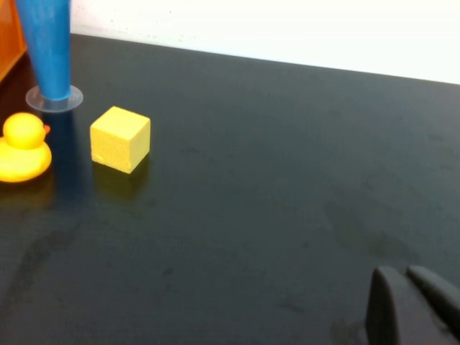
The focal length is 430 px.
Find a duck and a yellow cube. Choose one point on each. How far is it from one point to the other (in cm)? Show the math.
Duck: at (24, 147), depth ≈ 38.8 cm
Yellow cube: at (120, 139), depth ≈ 40.2 cm
Gap in the image plane ≈ 8.1 cm
Depth gap = 40.2 - 38.8 = 1.4 cm
Total distance = sqrt(gap in the image plane^2 + depth gap^2) = sqrt(8.1^2 + 1.4^2) = 8.2 cm
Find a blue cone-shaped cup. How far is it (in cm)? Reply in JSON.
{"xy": [47, 47], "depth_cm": 44.0}
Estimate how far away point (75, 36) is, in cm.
60.7
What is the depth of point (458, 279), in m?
0.39
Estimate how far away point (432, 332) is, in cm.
8.1
